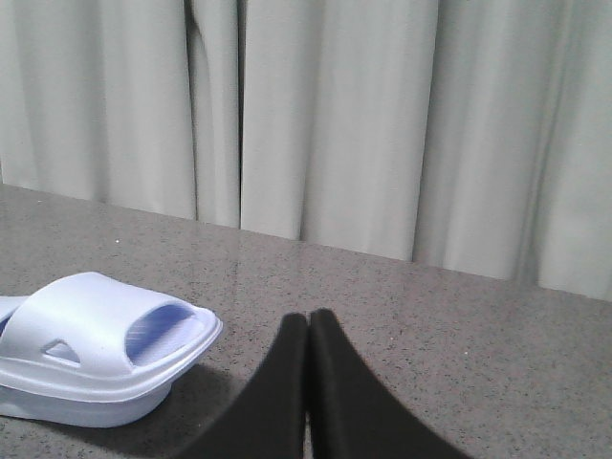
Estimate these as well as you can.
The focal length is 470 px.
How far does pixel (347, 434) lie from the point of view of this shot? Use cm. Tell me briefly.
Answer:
6.6 cm, roughly.
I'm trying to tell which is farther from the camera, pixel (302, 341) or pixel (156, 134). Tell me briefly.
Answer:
Probably pixel (156, 134).
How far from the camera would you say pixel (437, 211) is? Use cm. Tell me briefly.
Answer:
65.4 cm, roughly.
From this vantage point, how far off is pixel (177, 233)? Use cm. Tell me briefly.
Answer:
It's about 68.1 cm away.
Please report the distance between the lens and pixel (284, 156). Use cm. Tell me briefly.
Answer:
I'd estimate 67.1 cm.
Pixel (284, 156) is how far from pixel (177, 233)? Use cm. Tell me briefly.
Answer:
Approximately 19.2 cm.
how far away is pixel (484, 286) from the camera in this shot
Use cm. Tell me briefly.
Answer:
Maybe 61.5 cm.
